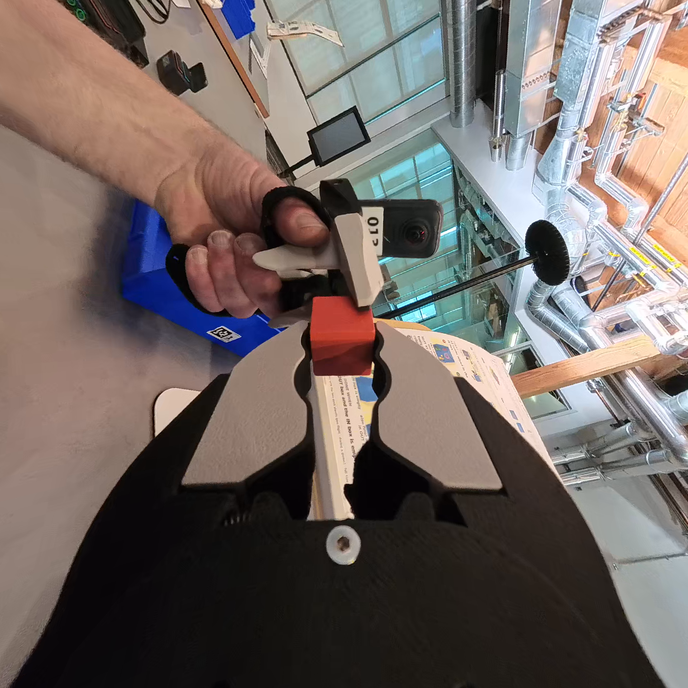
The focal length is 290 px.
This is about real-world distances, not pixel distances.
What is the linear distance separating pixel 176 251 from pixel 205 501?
0.187 m

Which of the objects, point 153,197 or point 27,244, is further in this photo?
point 27,244

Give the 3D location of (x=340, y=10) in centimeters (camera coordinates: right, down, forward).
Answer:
(-3.8, -414.3, 358.6)

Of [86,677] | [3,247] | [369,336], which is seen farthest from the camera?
[3,247]

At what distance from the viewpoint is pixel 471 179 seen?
3.946m

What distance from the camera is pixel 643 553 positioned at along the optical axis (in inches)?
121.76

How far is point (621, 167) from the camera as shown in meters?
2.894

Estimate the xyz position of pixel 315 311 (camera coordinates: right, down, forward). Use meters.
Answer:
(-0.012, -0.014, 0.122)

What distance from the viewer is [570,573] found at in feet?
0.163

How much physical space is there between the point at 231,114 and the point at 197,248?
3.958ft

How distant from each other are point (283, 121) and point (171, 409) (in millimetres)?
5227

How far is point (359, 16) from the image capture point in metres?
3.660

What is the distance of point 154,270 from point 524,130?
13.913 ft

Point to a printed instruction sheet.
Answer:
(465, 372)

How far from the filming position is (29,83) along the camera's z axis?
174mm

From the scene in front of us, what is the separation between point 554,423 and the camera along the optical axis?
3.379 m

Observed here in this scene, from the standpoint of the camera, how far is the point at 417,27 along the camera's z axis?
383.9cm

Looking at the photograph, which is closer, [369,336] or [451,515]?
[451,515]
